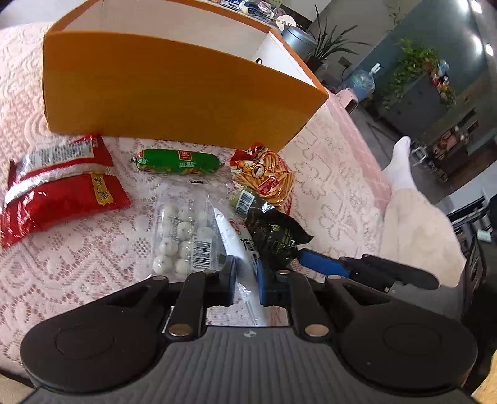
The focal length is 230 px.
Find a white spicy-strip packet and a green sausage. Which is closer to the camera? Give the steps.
White spicy-strip packet: pixel (235, 240), depth ≈ 14.7 cm
Green sausage: pixel (177, 161), depth ≈ 20.6 cm
Comparison: 14.7 < 20.6
Closer: white spicy-strip packet
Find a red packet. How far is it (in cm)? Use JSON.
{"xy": [59, 193], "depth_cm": 13.3}
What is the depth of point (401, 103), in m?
2.112
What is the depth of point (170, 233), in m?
0.178
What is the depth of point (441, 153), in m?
3.555
